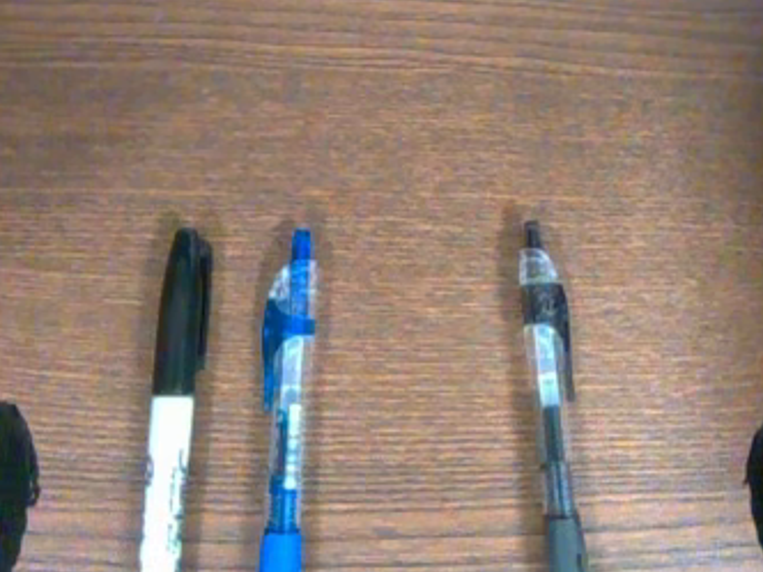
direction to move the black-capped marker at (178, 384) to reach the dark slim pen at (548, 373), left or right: right
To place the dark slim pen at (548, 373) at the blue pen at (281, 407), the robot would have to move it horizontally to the left in the image.
